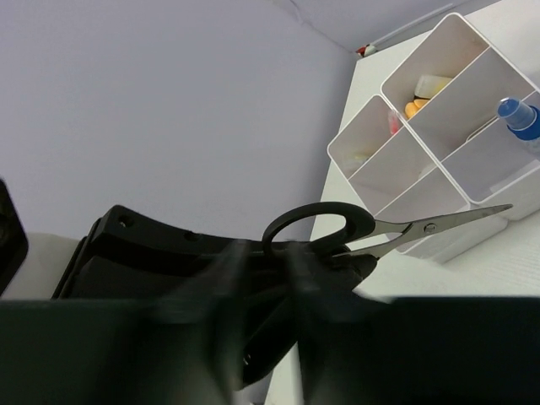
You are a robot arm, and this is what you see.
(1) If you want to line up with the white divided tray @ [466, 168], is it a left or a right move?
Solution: Right
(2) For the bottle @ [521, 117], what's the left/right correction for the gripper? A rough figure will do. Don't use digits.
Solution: Seven inches right
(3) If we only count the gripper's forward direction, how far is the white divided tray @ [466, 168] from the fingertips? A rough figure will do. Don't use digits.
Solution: Six inches
